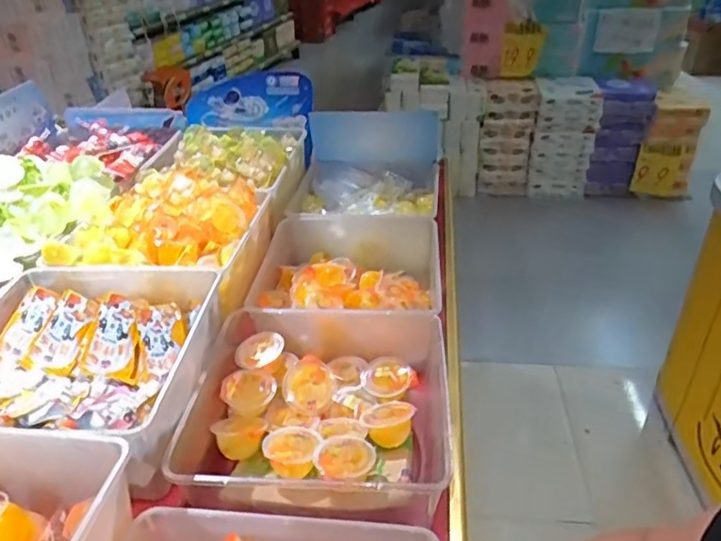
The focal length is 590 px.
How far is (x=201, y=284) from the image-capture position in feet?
2.731

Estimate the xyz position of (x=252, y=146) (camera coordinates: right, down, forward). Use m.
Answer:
(-0.224, -0.256, 1.209)

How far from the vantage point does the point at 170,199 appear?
1015mm

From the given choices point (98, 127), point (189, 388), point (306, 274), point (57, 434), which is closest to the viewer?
point (57, 434)

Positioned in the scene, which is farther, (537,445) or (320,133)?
(537,445)

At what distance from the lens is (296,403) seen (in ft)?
2.539

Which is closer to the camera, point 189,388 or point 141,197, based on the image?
point 189,388

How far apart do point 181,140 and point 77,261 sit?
541mm

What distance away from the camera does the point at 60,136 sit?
1.409m

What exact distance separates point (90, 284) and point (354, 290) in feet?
1.362

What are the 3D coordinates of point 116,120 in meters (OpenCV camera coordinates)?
(-0.578, -0.356, 1.386)

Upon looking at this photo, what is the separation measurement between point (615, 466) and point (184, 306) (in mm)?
1423

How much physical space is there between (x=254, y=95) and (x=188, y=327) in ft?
2.572

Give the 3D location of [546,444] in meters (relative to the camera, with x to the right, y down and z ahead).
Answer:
(0.554, 0.519, 1.746)

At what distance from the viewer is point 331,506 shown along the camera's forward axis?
25.56 inches

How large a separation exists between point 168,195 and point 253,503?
22.86 inches

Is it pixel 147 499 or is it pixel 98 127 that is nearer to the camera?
pixel 147 499

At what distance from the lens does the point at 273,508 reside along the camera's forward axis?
649mm

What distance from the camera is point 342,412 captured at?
785 mm

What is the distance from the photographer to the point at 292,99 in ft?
4.518

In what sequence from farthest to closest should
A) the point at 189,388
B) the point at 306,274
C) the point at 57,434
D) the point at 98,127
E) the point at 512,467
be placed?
the point at 512,467 → the point at 98,127 → the point at 306,274 → the point at 189,388 → the point at 57,434

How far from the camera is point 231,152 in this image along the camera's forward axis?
47.48 inches

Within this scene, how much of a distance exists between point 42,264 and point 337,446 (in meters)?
0.518
